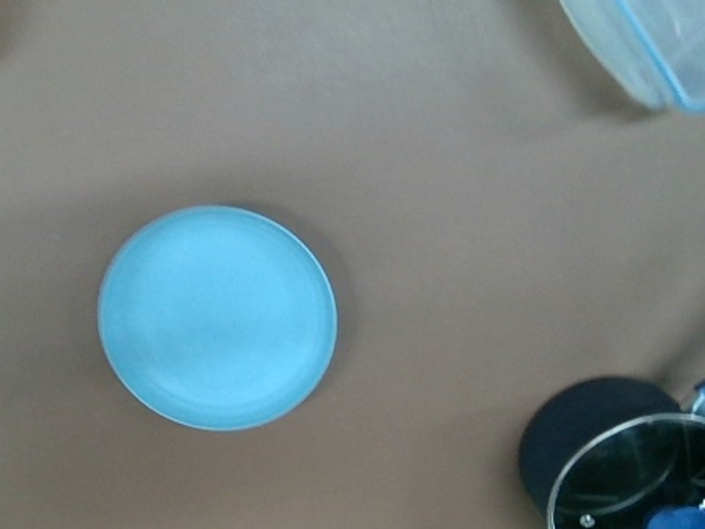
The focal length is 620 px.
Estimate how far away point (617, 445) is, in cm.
54.1
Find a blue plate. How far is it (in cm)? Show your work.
Location: (216, 307)
Opposite edges: (99, 318), (336, 318)
Size in pixels = 336 − 99 = 237 px
Actual size ≈ 20.4 cm
Distance from the camera = focal length × actual size / size in pixels = 620 × 20.4 / 237 = 53.4 cm
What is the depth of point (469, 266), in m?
0.53
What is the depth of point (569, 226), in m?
0.52
